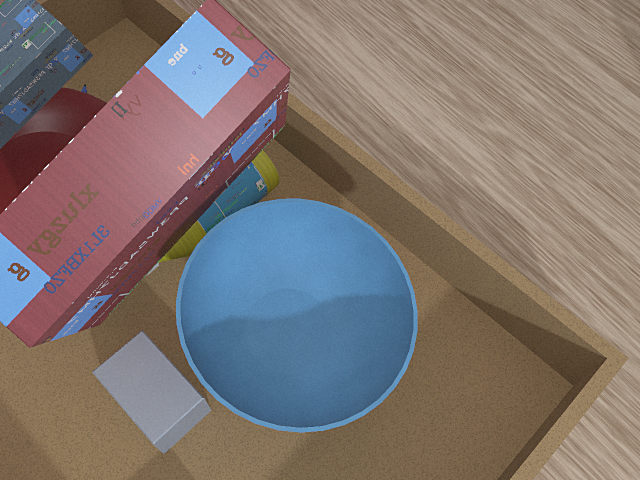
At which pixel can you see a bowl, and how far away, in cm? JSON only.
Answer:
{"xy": [296, 315], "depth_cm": 52.9}

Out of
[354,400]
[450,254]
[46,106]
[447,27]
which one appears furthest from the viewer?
[447,27]

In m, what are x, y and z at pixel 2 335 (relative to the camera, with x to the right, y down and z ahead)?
(-0.265, 0.080, 0.564)

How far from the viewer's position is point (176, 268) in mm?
593

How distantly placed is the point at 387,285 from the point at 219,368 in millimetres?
140

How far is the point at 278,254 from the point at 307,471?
16.8 centimetres

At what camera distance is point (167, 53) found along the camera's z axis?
401mm

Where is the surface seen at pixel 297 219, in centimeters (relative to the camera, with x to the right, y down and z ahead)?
(-1.7, -1.6, 52.0)

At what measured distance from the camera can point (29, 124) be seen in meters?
0.631

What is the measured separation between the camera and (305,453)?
521mm

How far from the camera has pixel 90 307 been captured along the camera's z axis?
45.0cm

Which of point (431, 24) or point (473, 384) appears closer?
point (473, 384)

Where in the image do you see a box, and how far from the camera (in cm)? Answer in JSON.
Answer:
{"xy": [138, 176], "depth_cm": 39.6}

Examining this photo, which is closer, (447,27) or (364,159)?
(364,159)

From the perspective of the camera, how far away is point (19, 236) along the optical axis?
390 mm

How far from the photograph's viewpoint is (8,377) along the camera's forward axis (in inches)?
21.55

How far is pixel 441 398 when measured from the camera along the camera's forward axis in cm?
54.1

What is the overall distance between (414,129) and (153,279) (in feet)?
0.949

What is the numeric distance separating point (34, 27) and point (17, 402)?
30.1 centimetres
